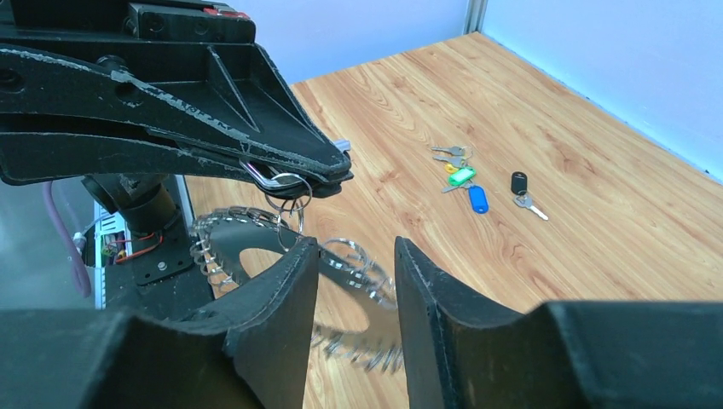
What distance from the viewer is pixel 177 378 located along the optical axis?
42 mm

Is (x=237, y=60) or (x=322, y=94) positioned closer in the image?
(x=237, y=60)

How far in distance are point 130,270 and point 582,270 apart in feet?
1.857

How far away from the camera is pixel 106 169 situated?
142mm

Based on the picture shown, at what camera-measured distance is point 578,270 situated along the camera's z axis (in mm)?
445

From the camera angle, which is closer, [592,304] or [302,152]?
[592,304]

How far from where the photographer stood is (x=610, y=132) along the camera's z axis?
0.610 meters

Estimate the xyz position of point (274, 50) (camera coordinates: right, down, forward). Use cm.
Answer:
(-16.4, -30.1, 72.1)

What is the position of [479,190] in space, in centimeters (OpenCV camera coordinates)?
(17.6, -1.7, 52.8)

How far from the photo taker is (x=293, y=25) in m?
0.706

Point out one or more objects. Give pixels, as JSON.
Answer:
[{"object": "ring", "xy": [358, 274]}]

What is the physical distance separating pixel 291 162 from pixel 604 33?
722 millimetres

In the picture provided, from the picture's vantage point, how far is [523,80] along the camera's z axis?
721mm

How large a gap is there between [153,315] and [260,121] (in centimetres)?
37.4

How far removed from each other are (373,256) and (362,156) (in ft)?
0.621

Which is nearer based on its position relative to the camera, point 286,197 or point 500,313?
point 500,313

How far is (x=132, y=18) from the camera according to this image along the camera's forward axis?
144 mm

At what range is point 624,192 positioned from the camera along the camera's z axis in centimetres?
52.4
